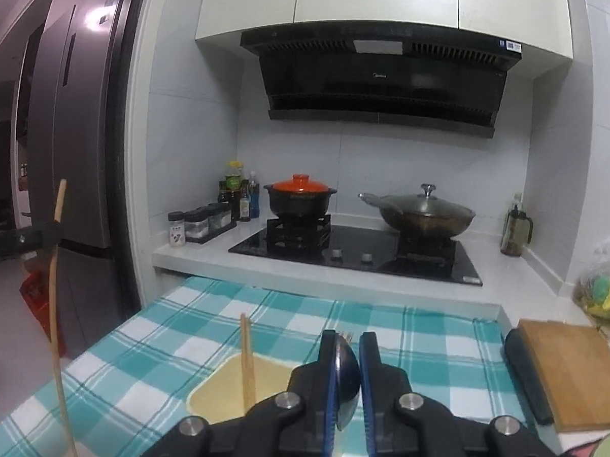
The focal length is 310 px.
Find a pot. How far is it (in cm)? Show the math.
Location: (300, 197)
Edges: (269, 197), (330, 196)
Size in the image = √((330 − 269)² + (197 − 196)²) = 61 px
True size ≈ 20.1 cm
Distance = focal length × true size ÷ size in the image = 310 × 20.1 ÷ 61 = 102.1 cm
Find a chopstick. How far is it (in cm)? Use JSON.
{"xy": [249, 382], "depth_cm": 35.9}
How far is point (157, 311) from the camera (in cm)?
64.1
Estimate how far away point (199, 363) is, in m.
0.501
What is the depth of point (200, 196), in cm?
106.9
